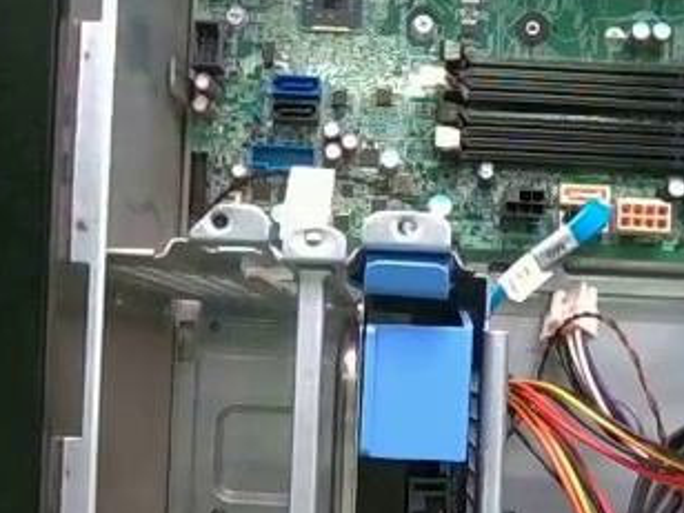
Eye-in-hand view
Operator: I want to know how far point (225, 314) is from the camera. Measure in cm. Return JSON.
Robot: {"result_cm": 32.8}
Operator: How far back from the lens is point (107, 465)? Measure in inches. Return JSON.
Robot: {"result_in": 9.7}
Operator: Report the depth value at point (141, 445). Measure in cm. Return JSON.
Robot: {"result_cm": 28.3}
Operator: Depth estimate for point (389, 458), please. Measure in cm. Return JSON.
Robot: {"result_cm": 17.2}
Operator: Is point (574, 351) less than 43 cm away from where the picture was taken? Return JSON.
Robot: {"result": true}
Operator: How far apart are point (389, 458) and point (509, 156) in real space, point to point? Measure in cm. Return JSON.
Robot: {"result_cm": 16.5}
